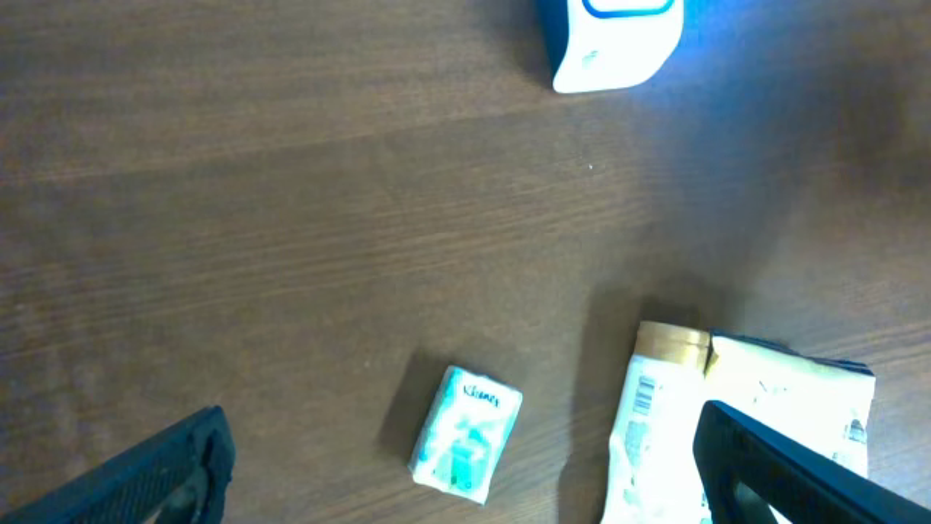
Euclidean distance to the printed barcode near x=648, y=384 from fingertips - 10.8 in
